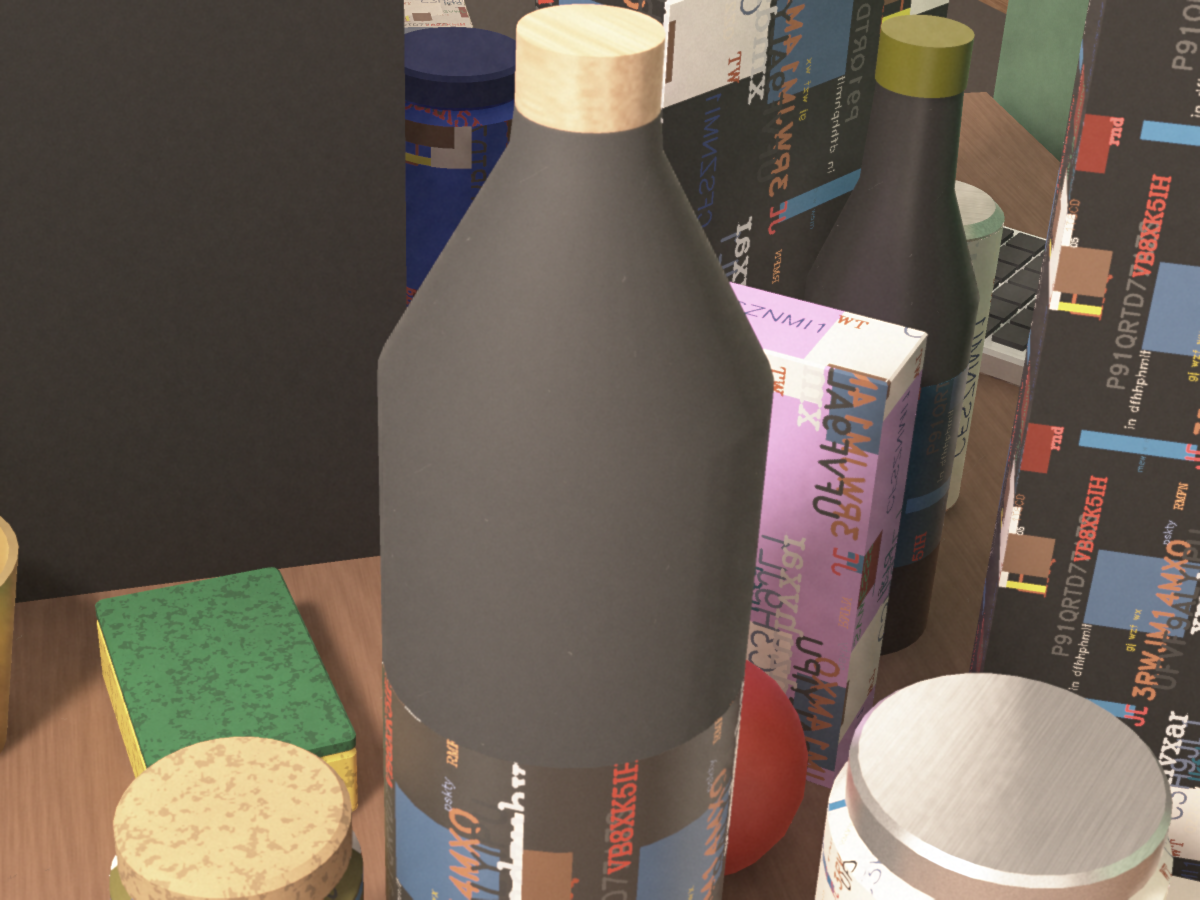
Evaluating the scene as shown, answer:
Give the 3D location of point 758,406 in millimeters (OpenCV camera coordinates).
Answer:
(34, -9, 429)

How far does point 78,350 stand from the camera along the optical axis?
0.70 metres

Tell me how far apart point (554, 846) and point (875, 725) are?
96 mm

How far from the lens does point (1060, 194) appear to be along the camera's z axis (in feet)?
1.88

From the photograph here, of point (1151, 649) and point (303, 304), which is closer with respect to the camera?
point (1151, 649)

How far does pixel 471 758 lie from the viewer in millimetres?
452

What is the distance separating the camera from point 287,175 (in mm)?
688

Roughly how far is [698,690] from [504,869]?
64 mm

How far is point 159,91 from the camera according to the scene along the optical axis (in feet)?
2.16

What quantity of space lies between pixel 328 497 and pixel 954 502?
257 millimetres

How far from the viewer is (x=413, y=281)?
857mm

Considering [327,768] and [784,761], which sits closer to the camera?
[327,768]

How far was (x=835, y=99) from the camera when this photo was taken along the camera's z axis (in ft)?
2.48

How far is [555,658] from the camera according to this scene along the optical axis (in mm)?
431

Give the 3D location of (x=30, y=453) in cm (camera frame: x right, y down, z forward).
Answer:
(-20.4, 0.1, 71.5)

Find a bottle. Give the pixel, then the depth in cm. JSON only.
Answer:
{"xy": [569, 507], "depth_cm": 41.0}

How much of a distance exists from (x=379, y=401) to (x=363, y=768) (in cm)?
26.9
